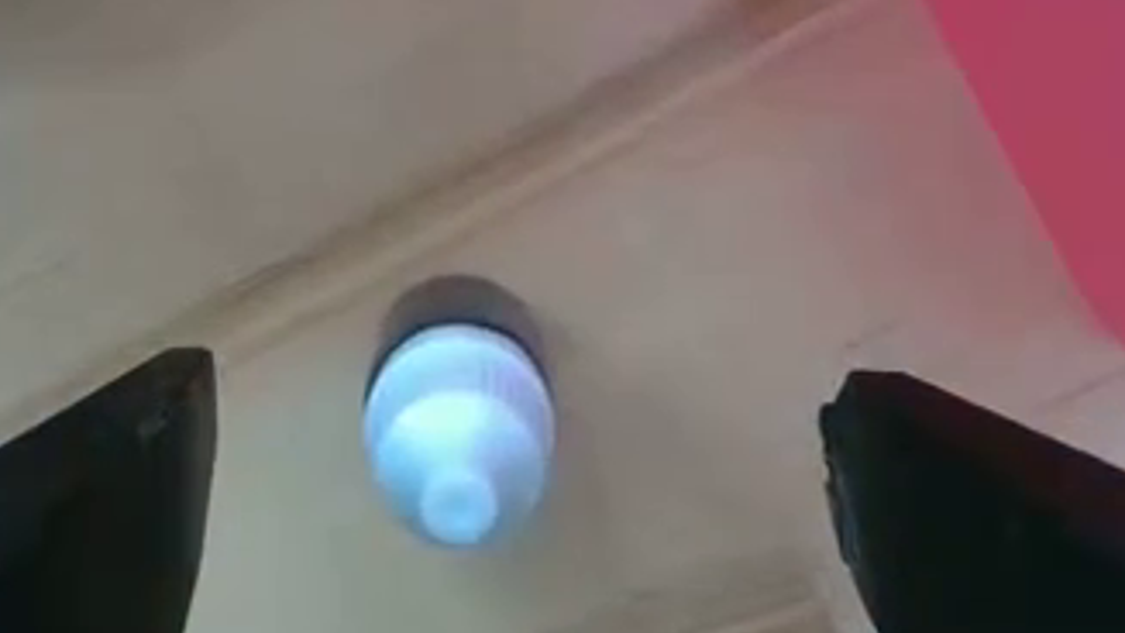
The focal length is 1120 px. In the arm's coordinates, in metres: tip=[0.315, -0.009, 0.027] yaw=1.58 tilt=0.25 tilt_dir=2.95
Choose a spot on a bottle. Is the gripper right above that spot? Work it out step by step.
Bottle: at (462, 428)
Going straight down, the gripper lands at: (527, 395)
Offset right in the image ≈ -0.007 m
Offset up in the image ≈ -0.002 m
Image right, in the arm's axes = (cos(yaw), sin(yaw)) = (cos(1.58), sin(1.58)) = (-0.009, 1.000)
Image up, in the arm's axes = (-sin(yaw), cos(yaw)) = (-1.000, -0.009)
Move = offset right × image right + offset up × image up = -0.007 × (-0.009, 1.000) + (-0.002) × (-1.000, -0.009) = (0.002, -0.007) m
Target = tip + move = (0.315, -0.009) + (0.002, -0.007) = (0.317, -0.016) m
Length of the move = √(0.002² + (-0.007)²) = 0.007 m
Lined up (within 0.02 m)? 0.007 < 0.02, so yes
